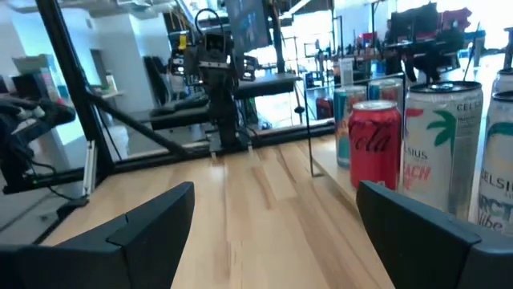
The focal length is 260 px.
**Would the black-topped can located at (495,181) remain out ahead of the end effector after it moves 15 cm forward?**
No

**Where is the black-topped can located at (495,181) left-right relative to the gripper fingers, and how far? Use centimeters.**
15.5 cm right

**How far do the fingertips need to slide left or right to match up with the blue canned beverage located at (385,88)? Use centimeters.**
20.5 cm right

**distance from camera to the blue canned beverage located at (385,88)? Use centimeters.**
42.1 cm

